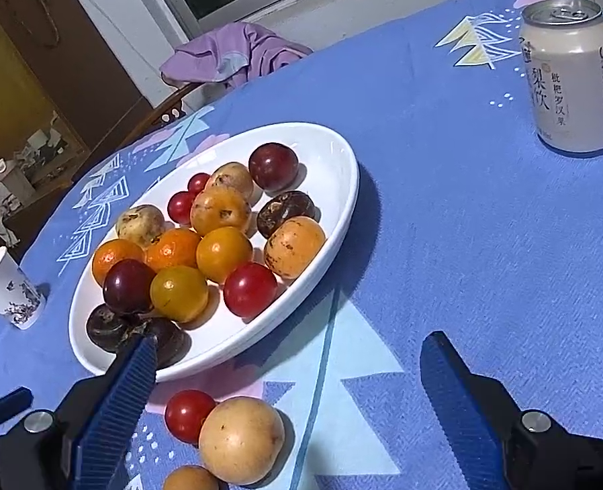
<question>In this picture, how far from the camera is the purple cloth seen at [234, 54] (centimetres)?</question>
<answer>About 104.2 centimetres from the camera.</answer>
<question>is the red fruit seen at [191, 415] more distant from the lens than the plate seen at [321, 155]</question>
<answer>no</answer>
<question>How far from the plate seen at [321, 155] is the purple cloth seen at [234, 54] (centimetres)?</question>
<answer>It's about 88.3 centimetres.</answer>
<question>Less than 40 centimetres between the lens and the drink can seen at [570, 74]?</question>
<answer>yes</answer>
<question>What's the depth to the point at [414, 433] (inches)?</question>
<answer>Close to 6.5 inches.</answer>
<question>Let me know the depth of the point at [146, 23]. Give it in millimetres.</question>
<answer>Maybe 1264 millimetres.</answer>
